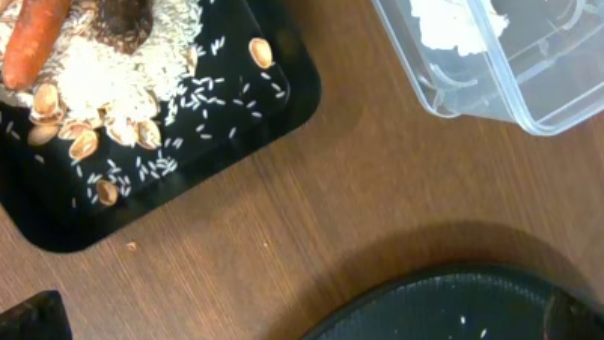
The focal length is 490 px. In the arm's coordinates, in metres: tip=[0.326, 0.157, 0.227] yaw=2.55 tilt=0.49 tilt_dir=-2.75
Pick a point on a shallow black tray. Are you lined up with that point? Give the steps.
Shallow black tray: pixel (39, 187)
Going straight down, the gripper lands at: (209, 176)
Offset right in the image ≈ -0.099 m
Offset up in the image ≈ -0.006 m
Image right, in the arm's axes = (cos(yaw), sin(yaw)) = (cos(2.55), sin(2.55)) = (-0.830, 0.558)
Image up, in the arm's axes = (-sin(yaw), cos(yaw)) = (-0.558, -0.830)
Move = offset right · image right + offset up · image up = -0.099 · (-0.830, 0.558) + (-0.006) · (-0.558, -0.830) = (0.086, -0.050) m
New position = tip + move = (0.326, 0.157) + (0.086, -0.050) = (0.412, 0.107) m
Distance to move = √(0.086² + (-0.050)²) = 0.099 m
Lined up (within 0.02 m)? 0.099 ≥ 0.02, so no
